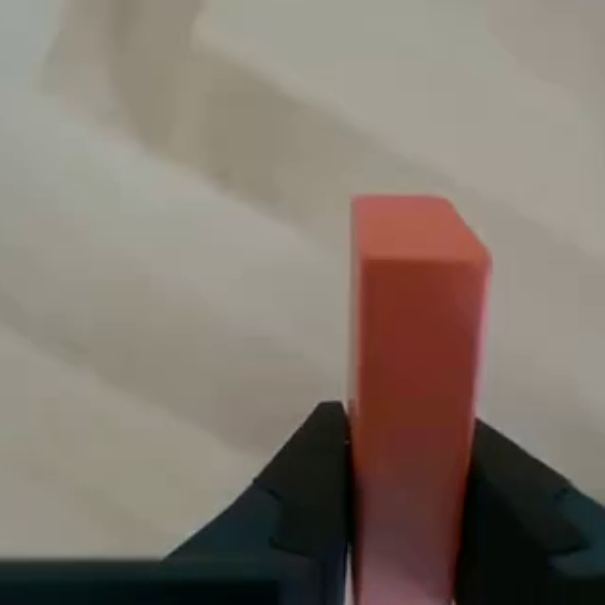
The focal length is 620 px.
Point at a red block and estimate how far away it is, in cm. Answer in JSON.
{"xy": [420, 254], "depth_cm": 7.2}
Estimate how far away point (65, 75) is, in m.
0.255
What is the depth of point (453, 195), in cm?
25.7
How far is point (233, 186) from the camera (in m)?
0.257
